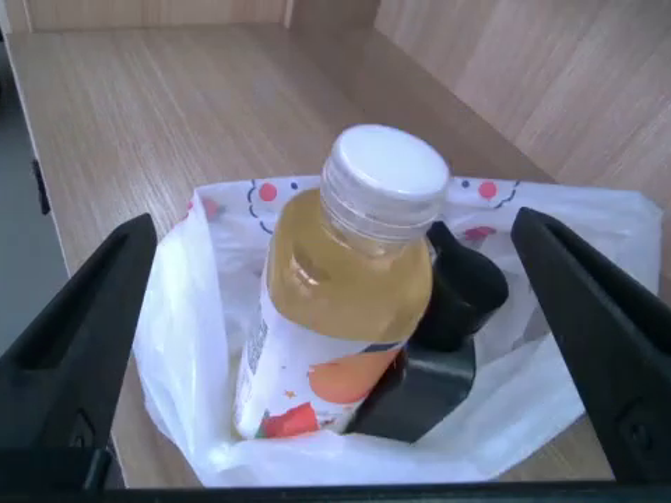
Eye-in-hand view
Q: Pushing the bag at x=519, y=407 from its right side in the image, would it travel toward the edge or the middle of the photo?
A: the middle
Q: Seen through the back of a slide of this image, which side holds the bag at x=519, y=407, left or right?
A: left
